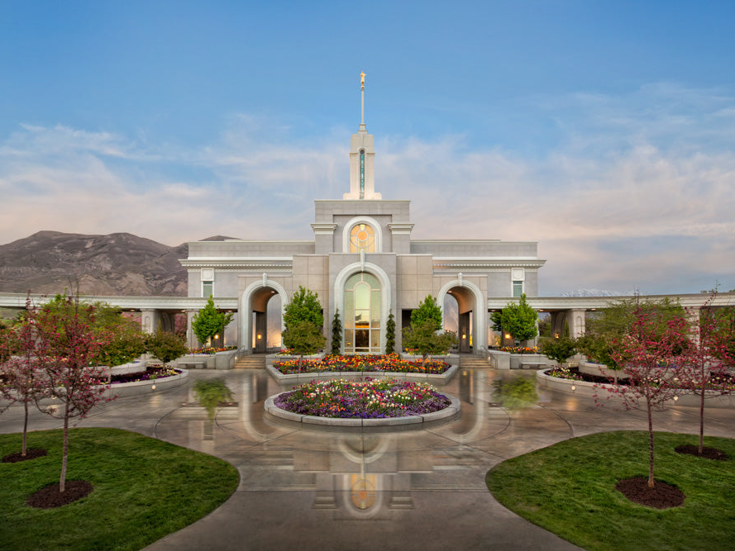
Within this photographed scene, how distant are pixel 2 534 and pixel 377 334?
26.0 m

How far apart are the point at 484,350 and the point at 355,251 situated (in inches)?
668

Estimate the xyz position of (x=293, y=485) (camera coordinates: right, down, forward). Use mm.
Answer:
(-1412, 3983, 7545)

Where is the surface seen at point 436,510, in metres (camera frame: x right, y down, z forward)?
(1.14, 3.87, 6.55)

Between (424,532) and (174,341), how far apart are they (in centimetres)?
1902

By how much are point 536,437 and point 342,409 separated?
561 cm

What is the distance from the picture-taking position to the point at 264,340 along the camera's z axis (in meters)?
42.4

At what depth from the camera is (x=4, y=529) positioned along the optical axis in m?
5.93

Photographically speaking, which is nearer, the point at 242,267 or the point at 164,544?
the point at 164,544

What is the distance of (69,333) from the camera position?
7.55m

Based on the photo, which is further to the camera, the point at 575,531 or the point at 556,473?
the point at 556,473

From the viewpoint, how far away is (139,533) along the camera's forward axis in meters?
5.80

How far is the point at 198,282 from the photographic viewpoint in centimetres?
4845

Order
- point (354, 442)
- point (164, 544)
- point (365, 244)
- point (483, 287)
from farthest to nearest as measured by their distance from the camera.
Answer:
point (365, 244)
point (483, 287)
point (354, 442)
point (164, 544)

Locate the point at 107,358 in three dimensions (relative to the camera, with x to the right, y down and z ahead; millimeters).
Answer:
(-11347, 3658, 17358)

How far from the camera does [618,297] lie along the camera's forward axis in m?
37.0

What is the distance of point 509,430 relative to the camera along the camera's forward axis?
11645 mm

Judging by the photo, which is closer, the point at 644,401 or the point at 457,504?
the point at 457,504

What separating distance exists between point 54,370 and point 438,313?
26274mm

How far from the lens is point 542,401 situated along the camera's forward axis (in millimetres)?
16083

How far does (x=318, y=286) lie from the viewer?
33165 mm

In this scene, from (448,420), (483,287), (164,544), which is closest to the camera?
(164,544)

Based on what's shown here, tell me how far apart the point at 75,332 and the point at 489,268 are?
45881mm
